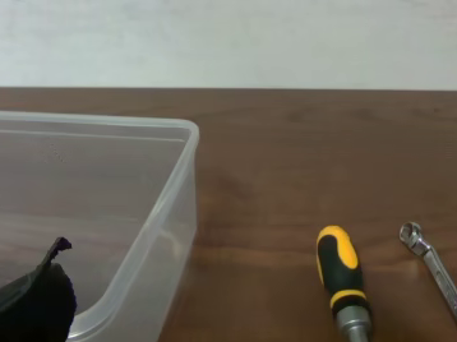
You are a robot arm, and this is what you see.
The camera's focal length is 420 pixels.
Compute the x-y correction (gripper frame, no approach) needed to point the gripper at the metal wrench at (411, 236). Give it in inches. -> right: 4.6 in / down: 5.4 in
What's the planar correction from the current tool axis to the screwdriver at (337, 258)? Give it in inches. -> right: 1.9 in / down: 4.7 in
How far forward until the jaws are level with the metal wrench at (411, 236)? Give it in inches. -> 8.1 in
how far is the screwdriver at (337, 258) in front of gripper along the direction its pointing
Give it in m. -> 0.159 m
